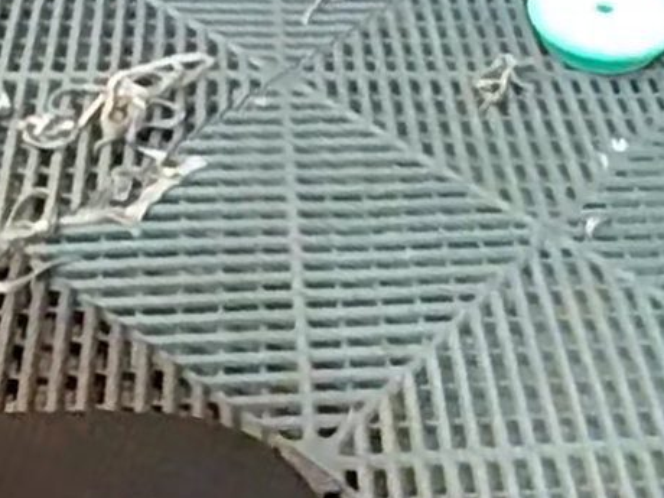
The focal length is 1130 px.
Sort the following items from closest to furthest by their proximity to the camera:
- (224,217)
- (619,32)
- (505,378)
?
(505,378) < (224,217) < (619,32)

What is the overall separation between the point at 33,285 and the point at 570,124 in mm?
332

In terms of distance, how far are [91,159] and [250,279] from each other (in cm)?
12.6

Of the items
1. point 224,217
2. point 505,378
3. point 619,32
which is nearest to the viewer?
point 505,378

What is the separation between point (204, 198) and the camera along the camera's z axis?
623 mm

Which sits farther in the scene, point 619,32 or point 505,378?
point 619,32

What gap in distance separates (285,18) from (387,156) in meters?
0.14

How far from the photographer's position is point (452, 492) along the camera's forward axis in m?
0.51

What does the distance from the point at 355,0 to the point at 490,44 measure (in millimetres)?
96

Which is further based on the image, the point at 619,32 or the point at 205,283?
the point at 619,32

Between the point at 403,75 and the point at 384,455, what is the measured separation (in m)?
0.29

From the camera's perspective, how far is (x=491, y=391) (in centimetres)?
55.3

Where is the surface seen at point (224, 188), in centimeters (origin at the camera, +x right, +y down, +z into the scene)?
(-5.9, -3.4, 62.9)

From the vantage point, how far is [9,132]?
0.65m

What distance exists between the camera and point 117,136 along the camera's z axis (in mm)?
646

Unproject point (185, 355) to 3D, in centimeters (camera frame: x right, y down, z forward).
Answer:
(-6.9, 5.1, 55.1)

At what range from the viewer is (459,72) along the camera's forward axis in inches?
28.19

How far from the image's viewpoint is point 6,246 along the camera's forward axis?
1.935ft

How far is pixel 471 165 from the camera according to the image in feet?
2.19

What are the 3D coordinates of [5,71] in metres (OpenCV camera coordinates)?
(-0.195, -0.107, 0.690)

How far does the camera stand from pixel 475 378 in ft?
1.83

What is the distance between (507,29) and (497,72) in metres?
0.07

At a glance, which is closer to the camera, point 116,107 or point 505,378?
point 505,378
